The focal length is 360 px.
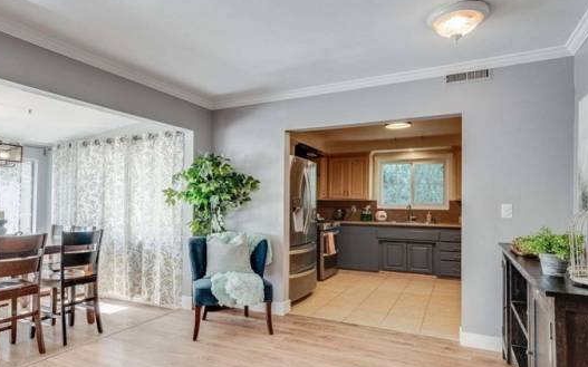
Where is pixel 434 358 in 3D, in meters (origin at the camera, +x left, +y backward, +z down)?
(-1.16, -2.98, 1.47)

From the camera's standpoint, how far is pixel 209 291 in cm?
335

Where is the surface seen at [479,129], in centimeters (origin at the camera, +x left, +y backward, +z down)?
(-166, -343, -46)

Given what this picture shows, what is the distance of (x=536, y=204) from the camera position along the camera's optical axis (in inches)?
126

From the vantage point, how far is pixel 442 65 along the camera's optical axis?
351cm

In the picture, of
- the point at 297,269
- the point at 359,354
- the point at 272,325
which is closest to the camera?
the point at 359,354

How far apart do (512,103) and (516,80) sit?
0.19m

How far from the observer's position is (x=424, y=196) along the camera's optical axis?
721cm

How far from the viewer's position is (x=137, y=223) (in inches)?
186

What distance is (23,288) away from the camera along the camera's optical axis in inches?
112

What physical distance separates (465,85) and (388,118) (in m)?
0.72

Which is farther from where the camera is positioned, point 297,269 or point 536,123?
point 297,269

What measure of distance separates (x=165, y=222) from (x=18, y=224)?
2.95 meters

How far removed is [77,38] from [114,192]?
101 inches

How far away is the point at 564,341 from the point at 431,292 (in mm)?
4187

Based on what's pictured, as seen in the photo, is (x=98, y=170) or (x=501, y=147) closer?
(x=501, y=147)

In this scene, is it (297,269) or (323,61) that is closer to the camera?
(323,61)

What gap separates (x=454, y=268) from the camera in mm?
6284

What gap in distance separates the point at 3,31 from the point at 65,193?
342 cm

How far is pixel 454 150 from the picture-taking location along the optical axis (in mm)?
6919

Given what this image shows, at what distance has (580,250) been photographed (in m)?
1.86

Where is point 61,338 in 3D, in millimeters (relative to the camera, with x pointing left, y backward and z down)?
(2218, -3178, 1483)

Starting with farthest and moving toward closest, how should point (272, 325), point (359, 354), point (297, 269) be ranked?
1. point (297, 269)
2. point (272, 325)
3. point (359, 354)
